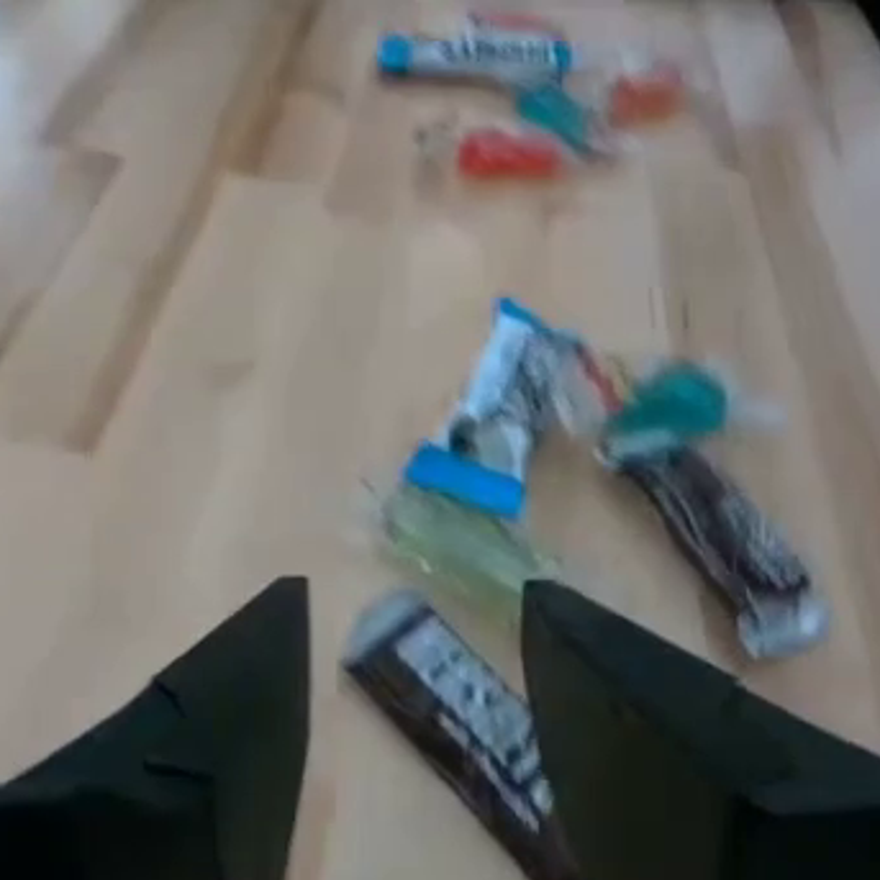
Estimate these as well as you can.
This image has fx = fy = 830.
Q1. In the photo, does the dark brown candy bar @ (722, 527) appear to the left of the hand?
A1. Nope

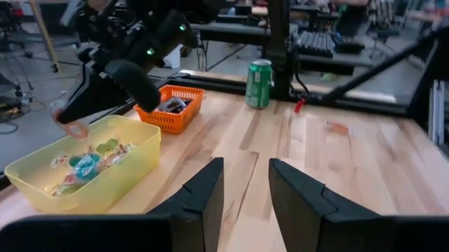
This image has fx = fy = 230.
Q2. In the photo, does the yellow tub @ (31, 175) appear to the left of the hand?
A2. Yep

